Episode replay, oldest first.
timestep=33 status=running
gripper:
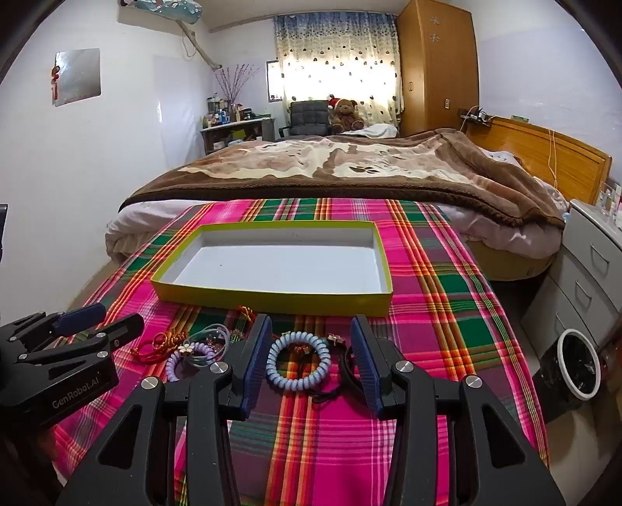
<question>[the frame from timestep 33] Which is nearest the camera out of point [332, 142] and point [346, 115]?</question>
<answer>point [332, 142]</answer>
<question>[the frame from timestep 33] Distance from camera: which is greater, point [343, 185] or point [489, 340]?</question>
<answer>point [343, 185]</answer>
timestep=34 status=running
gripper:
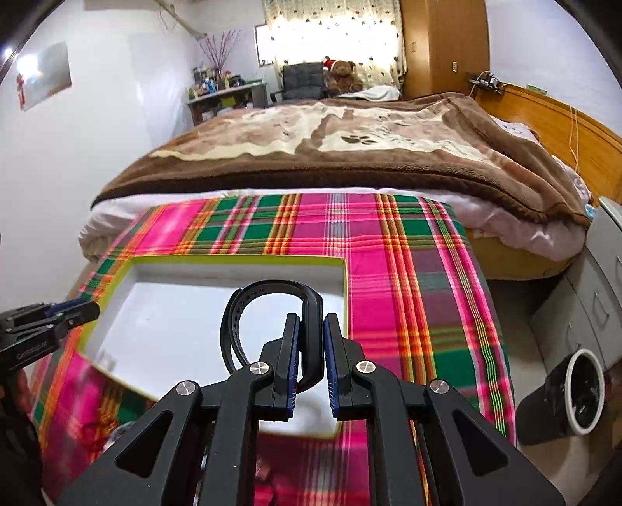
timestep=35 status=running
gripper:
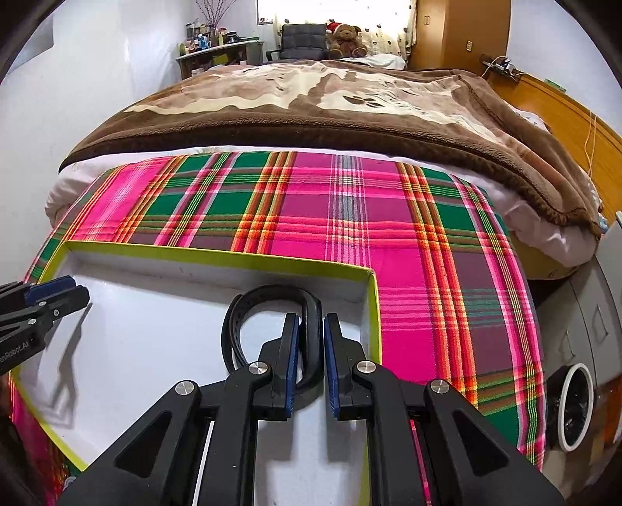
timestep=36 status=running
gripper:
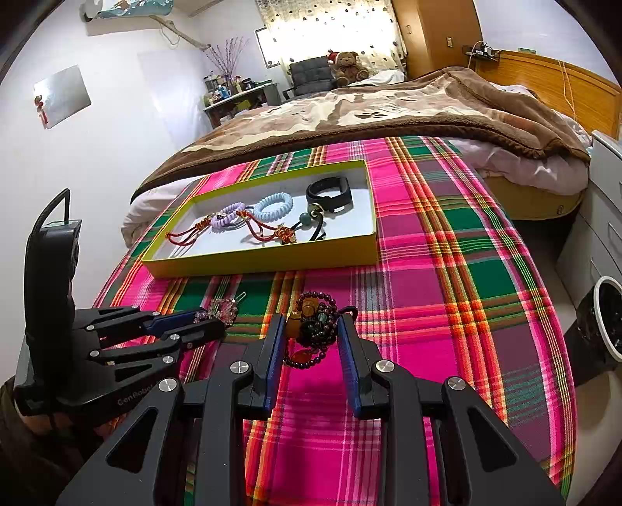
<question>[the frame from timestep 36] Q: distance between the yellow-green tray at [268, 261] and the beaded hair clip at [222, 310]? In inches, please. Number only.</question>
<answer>2.5</answer>
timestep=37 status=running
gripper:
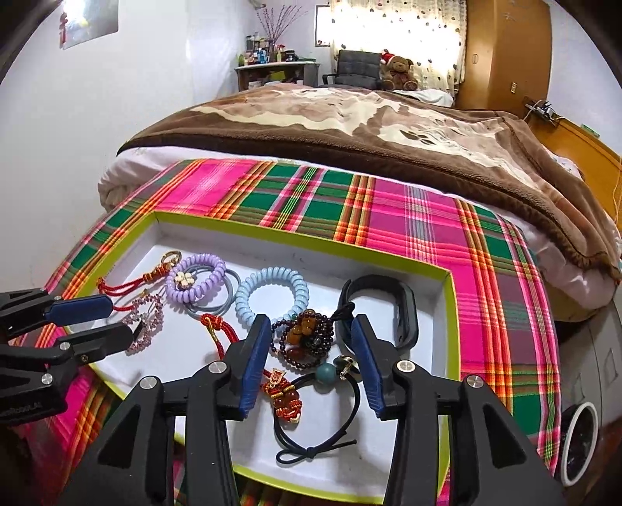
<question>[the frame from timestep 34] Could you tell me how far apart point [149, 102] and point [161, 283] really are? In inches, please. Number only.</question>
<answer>80.5</answer>
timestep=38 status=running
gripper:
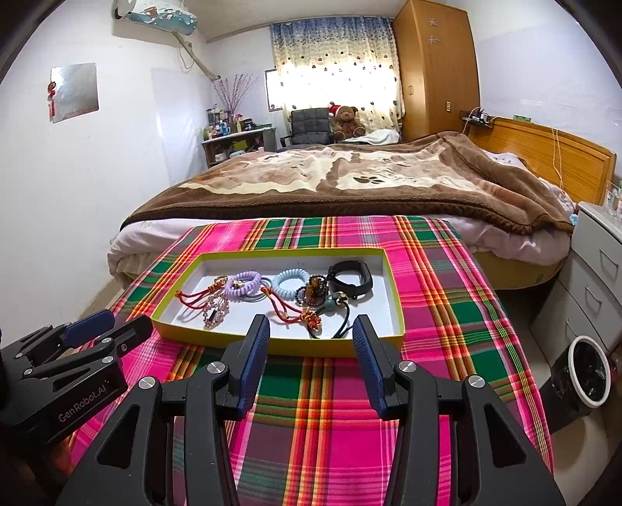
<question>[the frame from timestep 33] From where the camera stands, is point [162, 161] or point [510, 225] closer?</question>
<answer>point [510, 225]</answer>
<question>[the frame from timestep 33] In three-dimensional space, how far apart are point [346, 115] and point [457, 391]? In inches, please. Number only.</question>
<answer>106.2</answer>
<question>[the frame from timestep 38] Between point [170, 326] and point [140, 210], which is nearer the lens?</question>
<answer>point [170, 326]</answer>
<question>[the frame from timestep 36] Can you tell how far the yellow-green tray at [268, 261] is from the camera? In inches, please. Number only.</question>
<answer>8.3</answer>
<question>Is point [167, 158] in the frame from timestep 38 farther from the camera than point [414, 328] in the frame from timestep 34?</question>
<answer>Yep.</answer>
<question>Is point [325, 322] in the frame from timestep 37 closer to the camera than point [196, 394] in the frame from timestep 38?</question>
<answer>Nope.</answer>
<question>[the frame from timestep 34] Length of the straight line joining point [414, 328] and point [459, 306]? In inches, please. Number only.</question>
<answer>2.2</answer>
